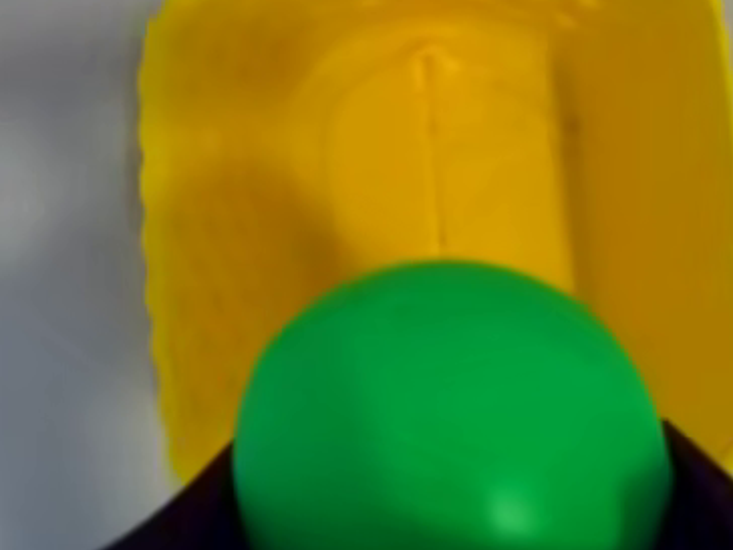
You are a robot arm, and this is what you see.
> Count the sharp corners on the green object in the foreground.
None; it's smoothly rounded.
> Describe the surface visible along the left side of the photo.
A plain grey surface.
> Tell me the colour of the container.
The container is yellow.
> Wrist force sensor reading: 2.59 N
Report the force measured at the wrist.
The wrist force sensor reads 2.59 N.
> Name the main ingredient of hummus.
Chickpeas.
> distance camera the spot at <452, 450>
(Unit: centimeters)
9.6 cm.
